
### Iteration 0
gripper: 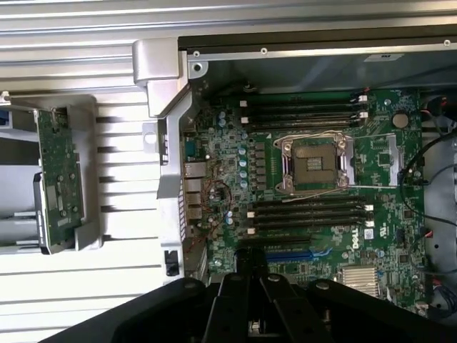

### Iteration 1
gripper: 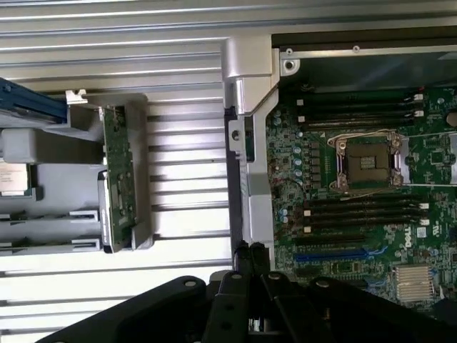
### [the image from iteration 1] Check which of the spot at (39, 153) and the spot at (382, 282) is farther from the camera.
The spot at (382, 282), it's more distant.

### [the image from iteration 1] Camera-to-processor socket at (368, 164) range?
358 mm or so.

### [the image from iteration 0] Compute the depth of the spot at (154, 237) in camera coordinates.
The depth is 378 mm.

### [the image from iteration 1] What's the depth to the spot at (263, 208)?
Approximately 209 mm.

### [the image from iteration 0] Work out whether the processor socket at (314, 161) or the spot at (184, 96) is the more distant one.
The processor socket at (314, 161), by depth.

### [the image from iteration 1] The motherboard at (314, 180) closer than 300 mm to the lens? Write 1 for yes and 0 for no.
0

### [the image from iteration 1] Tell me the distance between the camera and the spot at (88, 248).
Looks like 351 mm.

